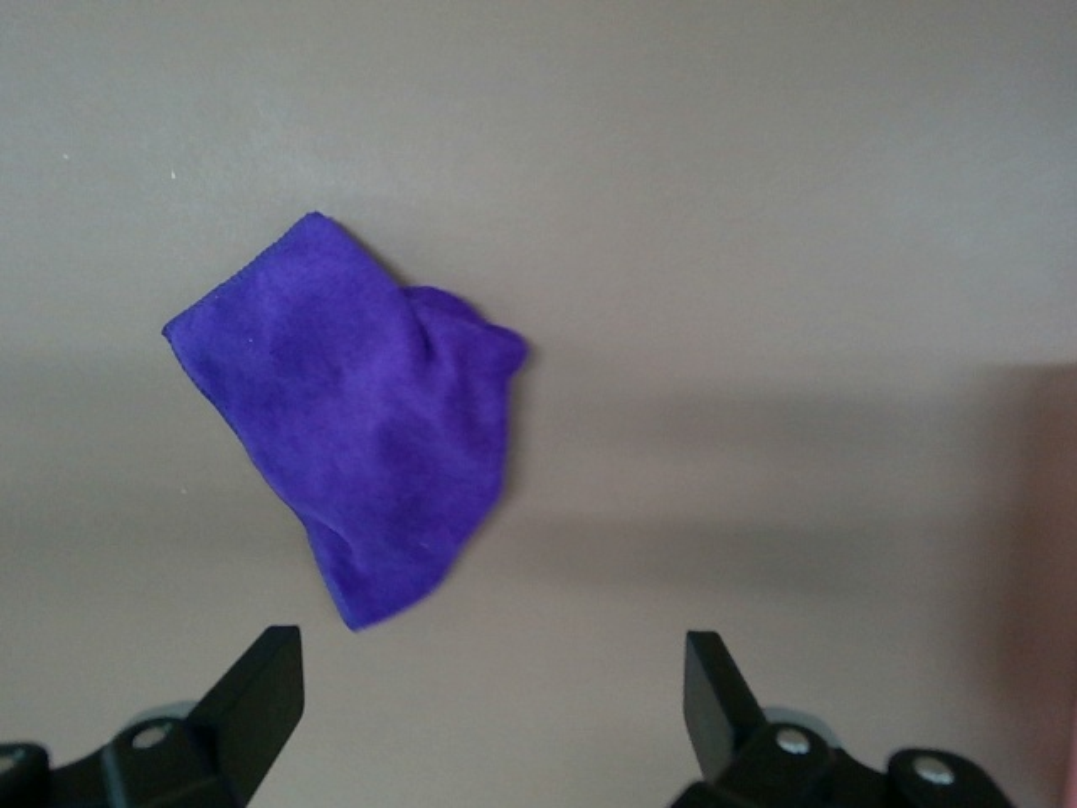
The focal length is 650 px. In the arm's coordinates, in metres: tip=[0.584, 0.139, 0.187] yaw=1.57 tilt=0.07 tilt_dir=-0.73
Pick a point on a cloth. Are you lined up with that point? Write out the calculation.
Cloth: at (362, 430)
Where the gripper would land: (536, 453)
Offset right in the picture ~ -0.087 m
Offset up in the picture ~ 0.020 m
Picture right, in the arm's axes = (cos(yaw), sin(yaw)) = (cos(1.57), sin(1.57)) = (0.001, 1.000)
Picture up, in the arm's axes = (-sin(yaw), cos(yaw)) = (-1.000, 0.001)
Move = offset right * picture right + offset up * picture up = -0.087 * (0.001, 1.000) + 0.020 * (-1.000, 0.001) = (-0.020, -0.087) m
Goal = tip + move = (0.584, 0.139) + (-0.020, -0.087) = (0.564, 0.052) m
Distance to move = sqrt((-0.020)**2 + (-0.087)**2) = 0.089 m
Lined up (within 0.02 m)? 0.089 >= 0.02, so no
